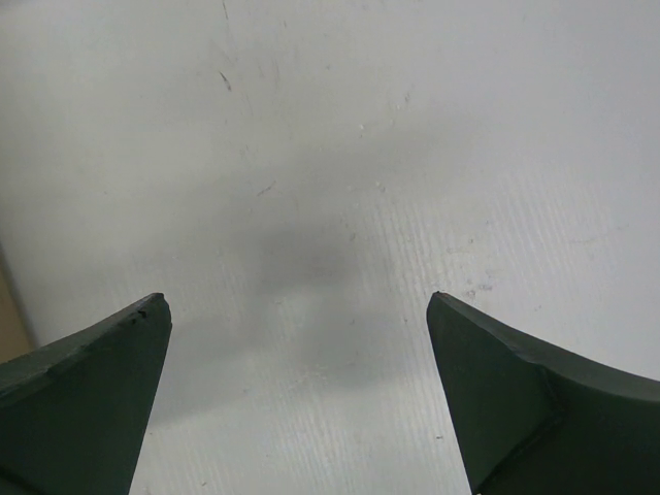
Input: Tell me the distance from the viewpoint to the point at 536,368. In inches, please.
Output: Approximately 3.4 inches.
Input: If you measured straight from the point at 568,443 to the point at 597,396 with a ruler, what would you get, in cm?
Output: Close to 1.2 centimeters.
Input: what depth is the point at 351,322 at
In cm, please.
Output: Roughly 25.8 centimeters from the viewpoint.
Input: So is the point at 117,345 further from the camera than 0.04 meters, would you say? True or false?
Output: True
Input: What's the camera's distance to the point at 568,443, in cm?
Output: 7.5 centimeters, roughly.
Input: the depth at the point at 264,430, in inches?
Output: 10.2 inches.
